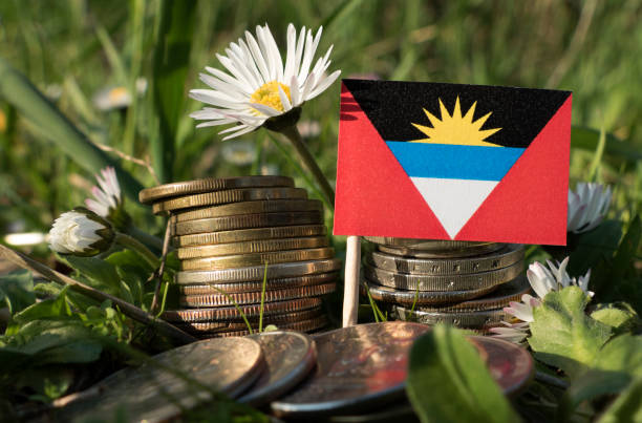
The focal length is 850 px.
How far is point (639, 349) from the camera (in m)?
0.102
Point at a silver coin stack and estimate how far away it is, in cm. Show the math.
Location: (444, 279)
Edge pixels: (364, 273), (528, 288)
Size in pixels = sqrt((528 - 364)^2 + (288 - 273)^2) = 165 px
Real size ≈ 2.5 cm
Distance = focal length * real size / size in pixels = 850 * 2.5 / 165 = 12.9 cm
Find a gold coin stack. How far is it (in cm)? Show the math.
Location: (247, 254)
Edge pixels: (142, 191), (324, 317)
Size in pixels = sqrt((324 - 142)^2 + (317 - 191)^2) = 221 px
Real size ≈ 3.4 cm
Distance = focal length * real size / size in pixels = 850 * 3.4 / 221 = 13.1 cm
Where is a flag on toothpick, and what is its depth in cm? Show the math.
Location: (452, 162)
Edge pixels: (339, 155), (568, 168)
Size in pixels = sqrt((568 - 339)^2 + (168 - 155)^2) = 229 px
Real size ≈ 3.4 cm
Distance = focal length * real size / size in pixels = 850 * 3.4 / 229 = 12.6 cm
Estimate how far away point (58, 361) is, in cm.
11.1
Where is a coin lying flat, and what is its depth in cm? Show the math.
Location: (258, 273)
Edge pixels: (174, 279), (340, 265)
Size in pixels = sqrt((340 - 174)^2 + (279 - 265)^2) = 167 px
Real size ≈ 2.5 cm
Distance = focal length * real size / size in pixels = 850 * 2.5 / 167 = 12.7 cm
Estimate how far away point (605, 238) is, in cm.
15.0
